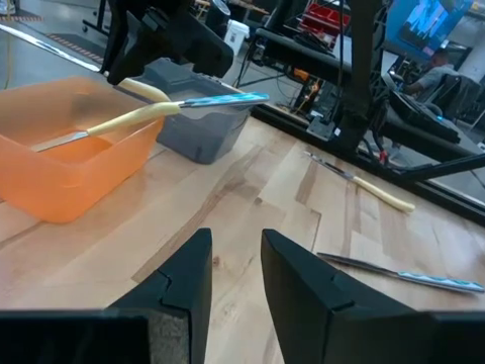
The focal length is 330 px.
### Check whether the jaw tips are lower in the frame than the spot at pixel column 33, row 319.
no

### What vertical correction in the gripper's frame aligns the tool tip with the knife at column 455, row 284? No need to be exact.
196 millimeters down

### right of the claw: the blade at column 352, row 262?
yes

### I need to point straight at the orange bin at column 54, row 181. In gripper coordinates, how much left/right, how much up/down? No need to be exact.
129 millimeters left / 27 millimeters down

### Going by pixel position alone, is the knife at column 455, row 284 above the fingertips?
no

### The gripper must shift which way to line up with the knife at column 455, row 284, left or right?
right

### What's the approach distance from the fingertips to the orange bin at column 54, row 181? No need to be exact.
140 millimeters

